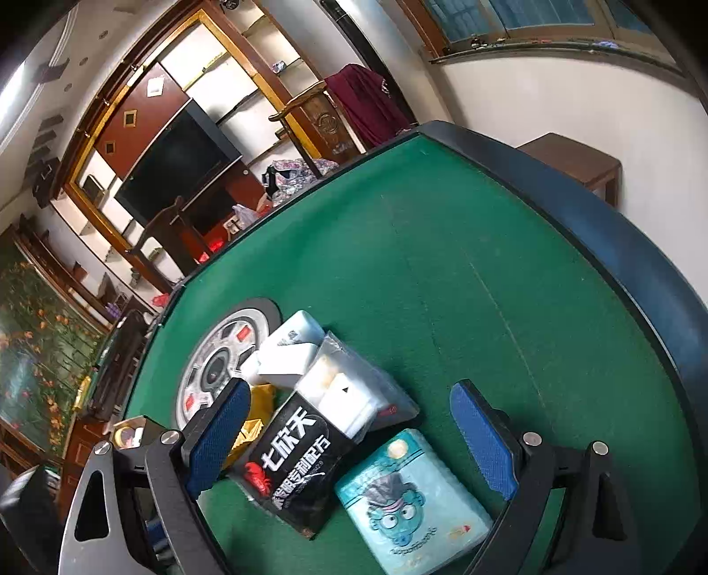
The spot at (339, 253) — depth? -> 0.323 meters
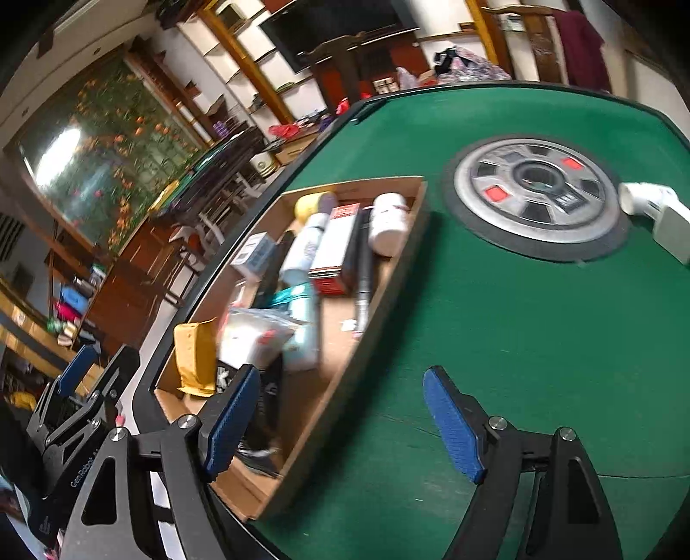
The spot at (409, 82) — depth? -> 1.320 meters
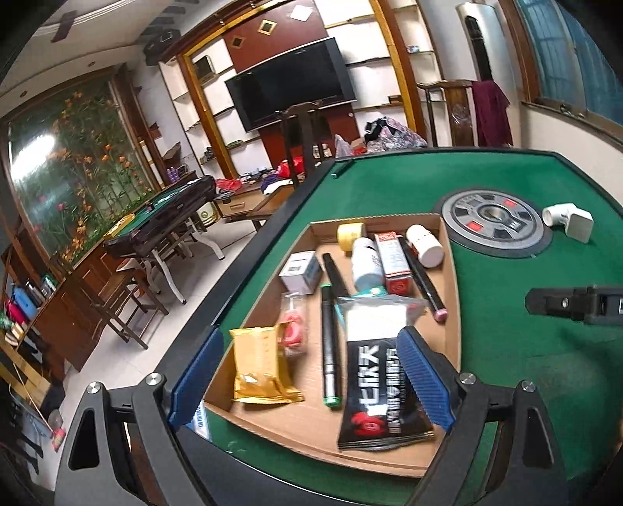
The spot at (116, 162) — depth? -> 2.015 meters
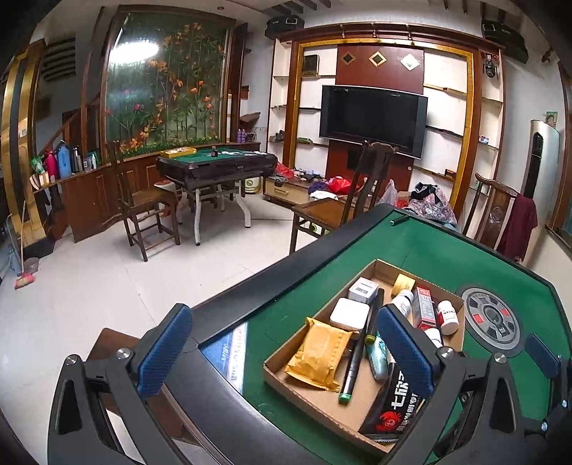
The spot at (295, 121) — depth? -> 2.635 meters
